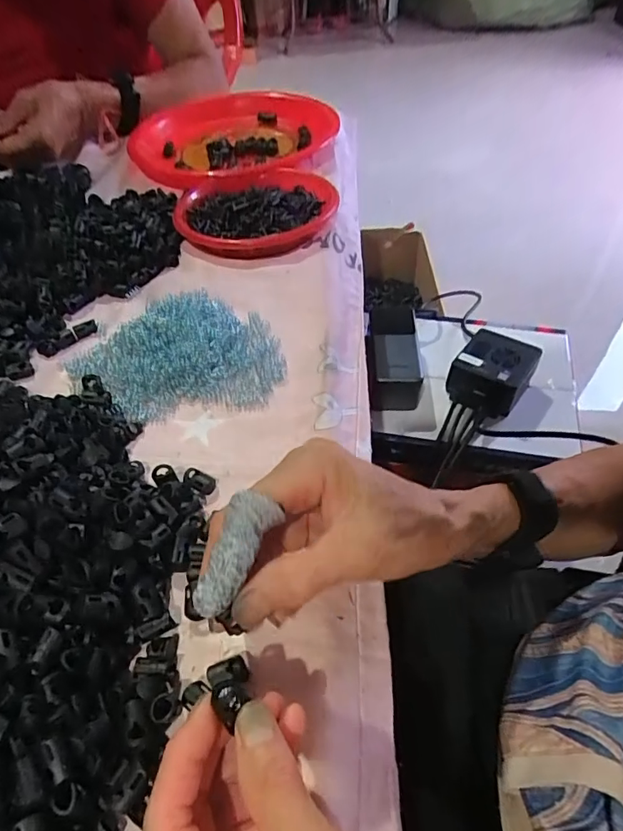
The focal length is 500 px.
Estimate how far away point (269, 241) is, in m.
0.503
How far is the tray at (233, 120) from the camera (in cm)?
64.9
